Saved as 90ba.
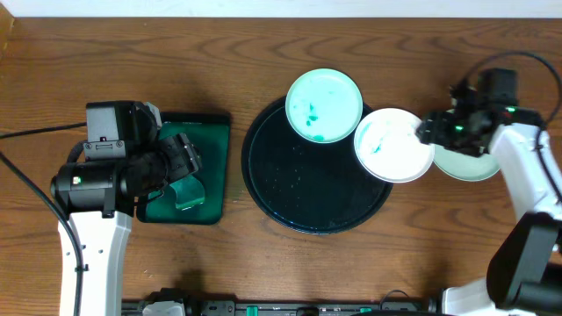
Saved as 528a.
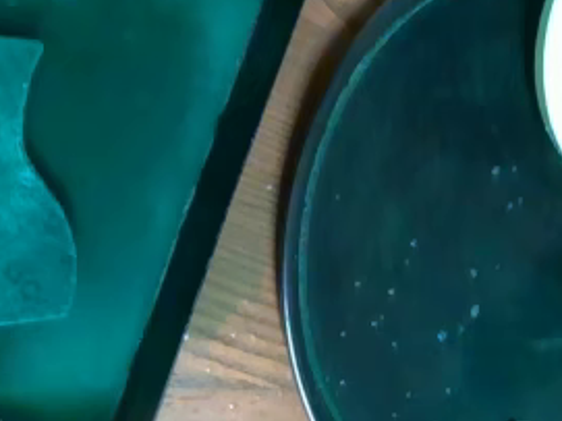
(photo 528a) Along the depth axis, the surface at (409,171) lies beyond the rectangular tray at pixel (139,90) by 54 millimeters.
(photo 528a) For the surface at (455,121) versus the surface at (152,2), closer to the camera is the surface at (152,2).
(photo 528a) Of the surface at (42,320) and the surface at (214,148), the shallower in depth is the surface at (42,320).
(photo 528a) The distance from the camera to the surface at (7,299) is 260 millimeters.
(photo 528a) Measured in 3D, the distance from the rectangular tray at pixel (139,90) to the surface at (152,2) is 40 millimeters.
